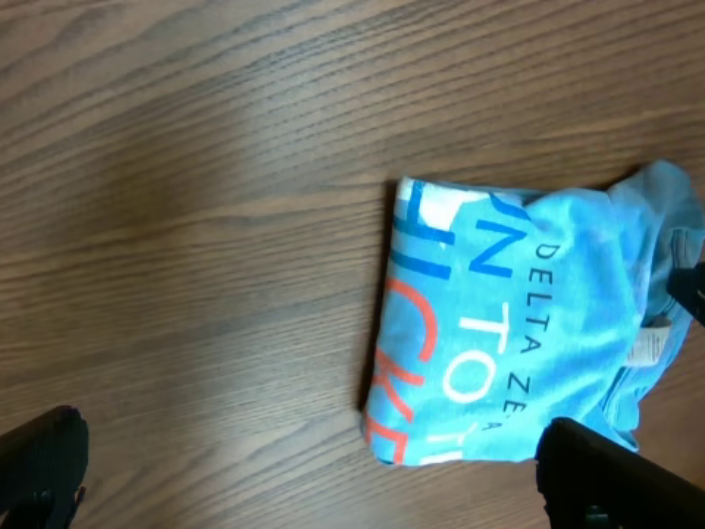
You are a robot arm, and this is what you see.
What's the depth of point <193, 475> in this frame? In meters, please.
About 0.333 m.
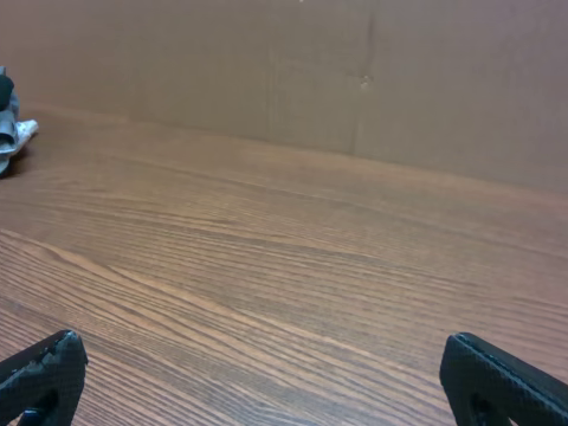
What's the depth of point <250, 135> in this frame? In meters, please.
About 0.671 m.
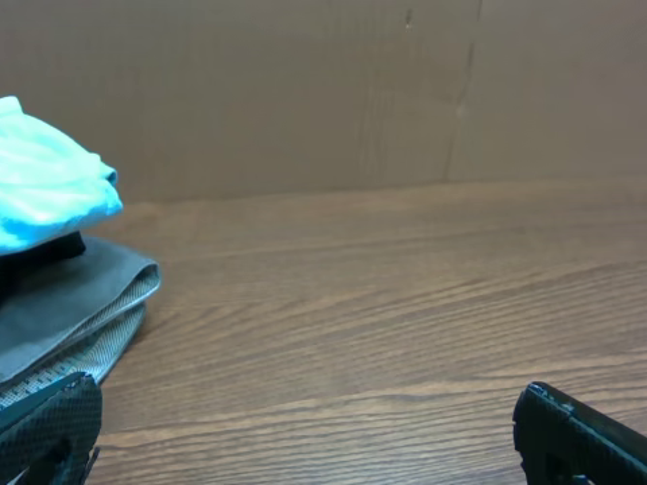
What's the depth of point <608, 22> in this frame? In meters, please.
About 0.616 m.
